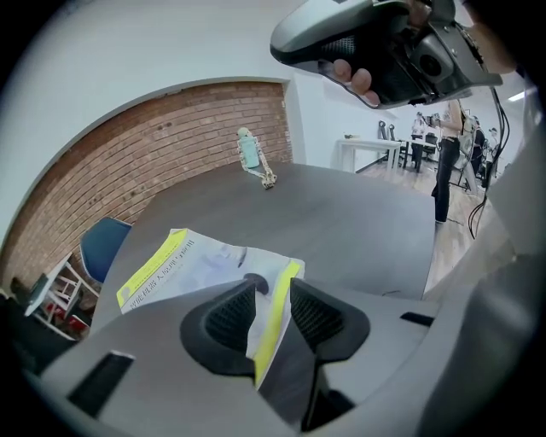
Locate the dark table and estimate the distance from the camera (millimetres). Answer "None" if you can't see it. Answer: 358,231, 191 millimetres
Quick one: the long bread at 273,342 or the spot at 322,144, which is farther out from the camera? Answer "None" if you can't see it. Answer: None
